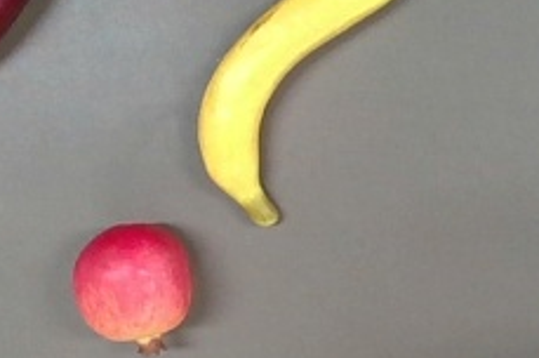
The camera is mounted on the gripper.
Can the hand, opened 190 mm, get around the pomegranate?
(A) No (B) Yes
B
